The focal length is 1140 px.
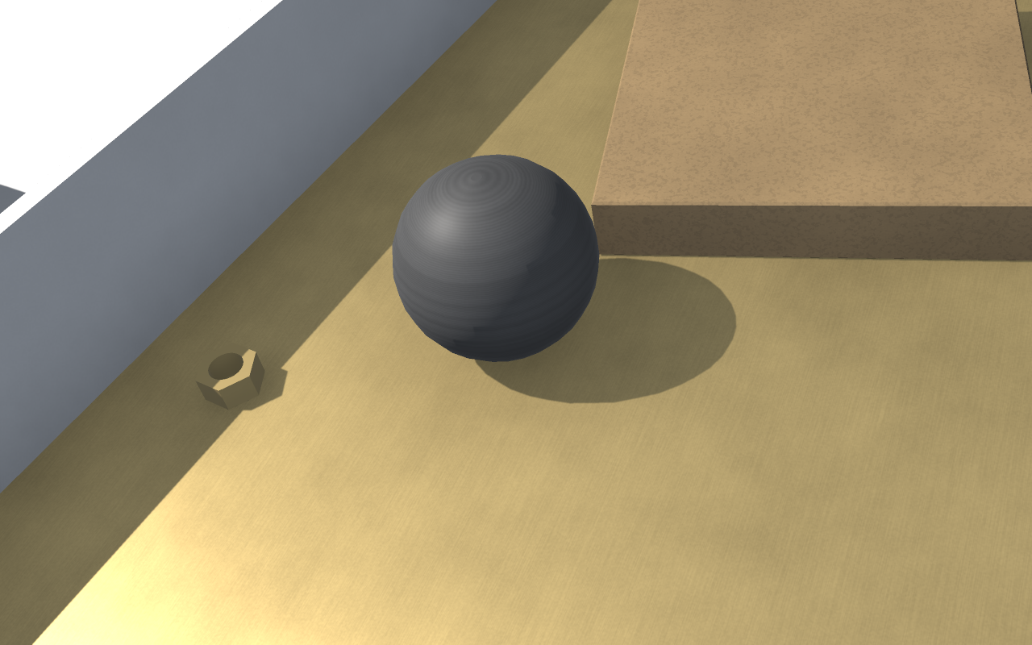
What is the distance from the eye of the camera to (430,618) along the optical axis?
317 millimetres

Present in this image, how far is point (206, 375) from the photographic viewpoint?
385 millimetres

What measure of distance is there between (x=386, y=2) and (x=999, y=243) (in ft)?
0.860

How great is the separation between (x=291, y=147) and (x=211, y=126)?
0.148 feet

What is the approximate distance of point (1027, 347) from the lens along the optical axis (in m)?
0.349

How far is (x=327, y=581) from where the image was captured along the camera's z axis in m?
0.331

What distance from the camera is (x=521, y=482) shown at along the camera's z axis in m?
0.345

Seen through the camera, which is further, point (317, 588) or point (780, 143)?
point (780, 143)

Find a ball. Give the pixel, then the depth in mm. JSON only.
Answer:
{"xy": [495, 258], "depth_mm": 334}

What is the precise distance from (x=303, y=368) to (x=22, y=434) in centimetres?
9.4

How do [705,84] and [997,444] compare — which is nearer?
[997,444]

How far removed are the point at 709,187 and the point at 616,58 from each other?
132mm

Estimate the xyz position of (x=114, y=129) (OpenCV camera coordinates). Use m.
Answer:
(-0.135, -0.065, 0.382)

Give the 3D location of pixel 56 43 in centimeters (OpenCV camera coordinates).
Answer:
(-23.8, -14.4, 58.7)

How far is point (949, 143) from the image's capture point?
1.262 ft

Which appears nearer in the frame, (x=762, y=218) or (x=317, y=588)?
(x=317, y=588)

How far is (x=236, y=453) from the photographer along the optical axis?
1.220 ft

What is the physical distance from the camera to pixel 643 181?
39.7 cm
